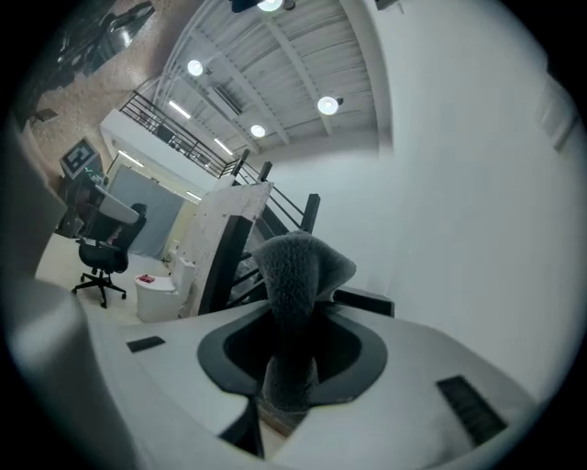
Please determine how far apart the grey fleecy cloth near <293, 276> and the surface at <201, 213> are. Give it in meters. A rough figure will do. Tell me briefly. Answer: Estimated: 2.4 m.
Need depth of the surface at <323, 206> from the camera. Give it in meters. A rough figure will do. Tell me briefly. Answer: Estimated at 3.1 m.
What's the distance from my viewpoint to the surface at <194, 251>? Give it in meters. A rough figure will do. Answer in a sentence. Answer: It's about 1.6 m away.
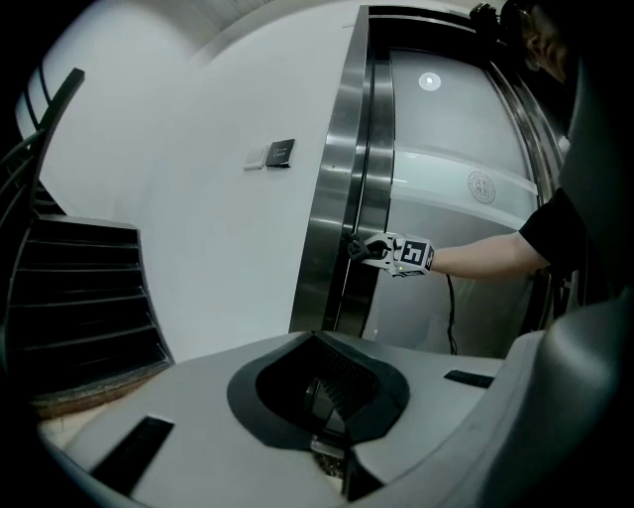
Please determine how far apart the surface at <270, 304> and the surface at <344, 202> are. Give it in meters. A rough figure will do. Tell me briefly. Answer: Estimated: 0.3 m.
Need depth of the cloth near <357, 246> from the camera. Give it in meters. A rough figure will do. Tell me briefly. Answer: Estimated at 0.4 m.
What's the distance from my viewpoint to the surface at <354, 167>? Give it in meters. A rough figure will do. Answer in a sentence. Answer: It's about 0.3 m away.
